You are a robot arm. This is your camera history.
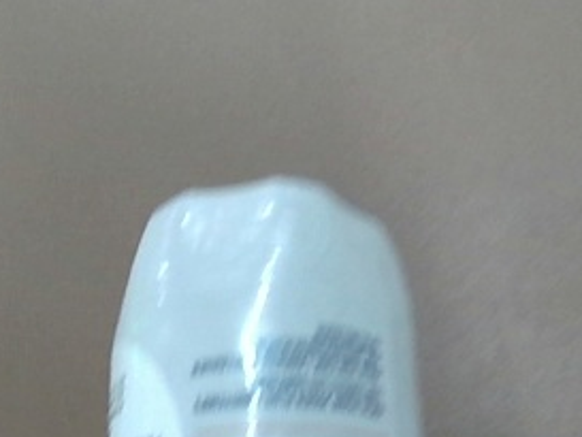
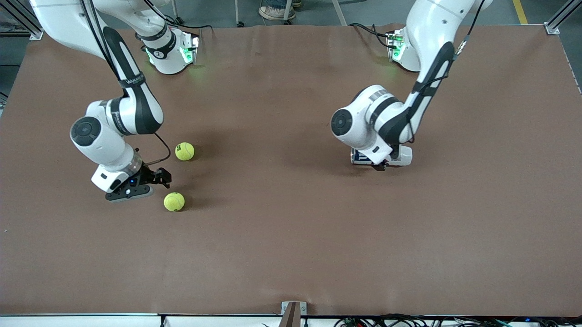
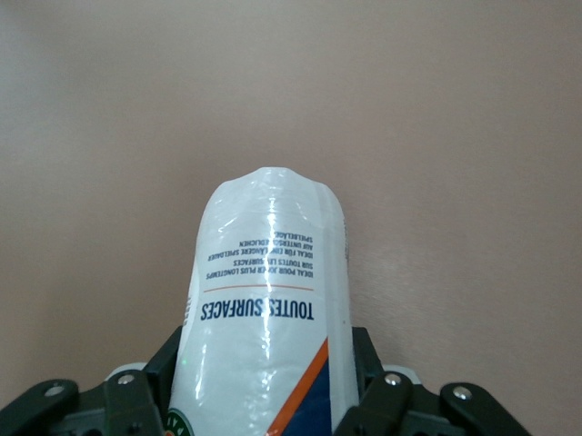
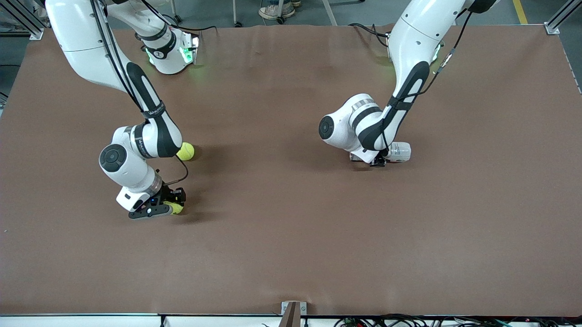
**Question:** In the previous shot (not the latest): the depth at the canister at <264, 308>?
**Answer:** Looks like 0.109 m.

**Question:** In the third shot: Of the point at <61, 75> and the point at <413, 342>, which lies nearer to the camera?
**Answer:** The point at <413, 342>.

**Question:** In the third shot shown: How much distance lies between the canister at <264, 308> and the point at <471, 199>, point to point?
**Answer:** approx 0.169 m

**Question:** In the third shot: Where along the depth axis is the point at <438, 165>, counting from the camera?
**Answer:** 0.239 m from the camera.

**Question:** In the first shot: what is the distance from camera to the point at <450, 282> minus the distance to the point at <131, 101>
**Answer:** -0.064 m.

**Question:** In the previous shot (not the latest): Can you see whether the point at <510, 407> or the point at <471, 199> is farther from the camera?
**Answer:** That's the point at <471, 199>.

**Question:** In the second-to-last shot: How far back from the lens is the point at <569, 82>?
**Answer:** The depth is 0.265 m.

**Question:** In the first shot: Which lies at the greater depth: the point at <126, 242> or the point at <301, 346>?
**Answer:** The farther one is the point at <126, 242>.

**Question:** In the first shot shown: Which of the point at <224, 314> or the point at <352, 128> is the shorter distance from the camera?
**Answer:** The point at <224, 314> is closer to the camera.

